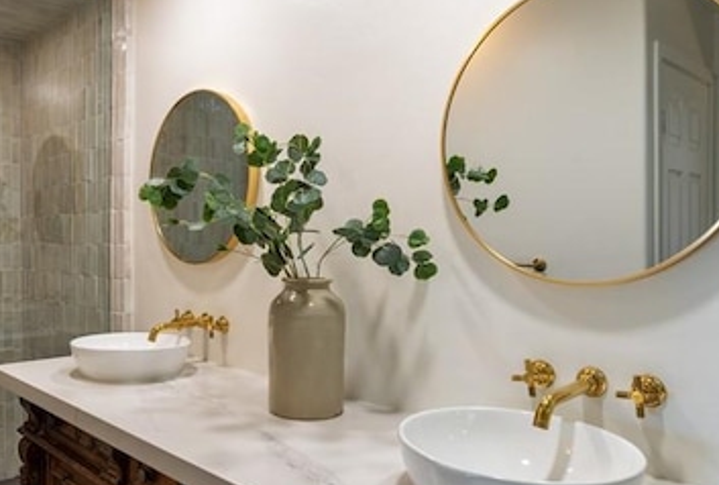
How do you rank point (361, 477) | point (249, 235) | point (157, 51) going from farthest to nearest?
point (157, 51) → point (249, 235) → point (361, 477)

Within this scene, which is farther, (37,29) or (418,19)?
(37,29)

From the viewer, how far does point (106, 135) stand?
2294mm

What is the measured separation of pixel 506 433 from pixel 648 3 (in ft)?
2.56

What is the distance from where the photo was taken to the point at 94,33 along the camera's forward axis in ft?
7.68

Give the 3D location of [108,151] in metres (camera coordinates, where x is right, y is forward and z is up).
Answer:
(-0.98, 2.29, 0.35)

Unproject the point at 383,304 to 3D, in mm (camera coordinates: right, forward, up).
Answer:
(50, 1485, -149)

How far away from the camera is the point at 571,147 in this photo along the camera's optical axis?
1234 mm

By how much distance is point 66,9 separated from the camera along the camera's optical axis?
7.71 feet

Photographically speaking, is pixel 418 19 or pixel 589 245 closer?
pixel 589 245

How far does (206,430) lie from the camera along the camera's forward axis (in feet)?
4.02

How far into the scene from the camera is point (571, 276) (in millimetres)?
1207

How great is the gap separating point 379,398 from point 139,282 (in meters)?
1.17

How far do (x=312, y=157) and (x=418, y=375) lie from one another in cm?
55

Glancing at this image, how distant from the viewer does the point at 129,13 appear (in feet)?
7.50

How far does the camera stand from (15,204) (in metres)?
2.42

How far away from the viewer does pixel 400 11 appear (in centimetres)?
147

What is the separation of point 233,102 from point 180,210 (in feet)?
1.38

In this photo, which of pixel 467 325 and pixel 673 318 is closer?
pixel 673 318

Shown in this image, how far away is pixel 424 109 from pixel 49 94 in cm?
184

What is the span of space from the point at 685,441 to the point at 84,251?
2.06m

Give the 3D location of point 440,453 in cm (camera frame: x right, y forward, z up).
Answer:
(14, 110, -37)

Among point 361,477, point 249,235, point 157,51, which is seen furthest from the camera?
point 157,51
